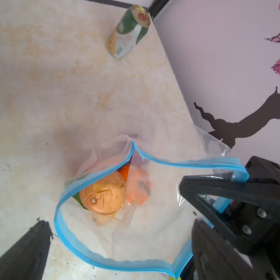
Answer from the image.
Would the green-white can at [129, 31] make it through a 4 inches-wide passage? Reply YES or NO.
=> YES
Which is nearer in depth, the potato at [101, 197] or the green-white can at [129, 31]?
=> potato
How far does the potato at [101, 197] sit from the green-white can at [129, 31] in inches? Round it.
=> 14
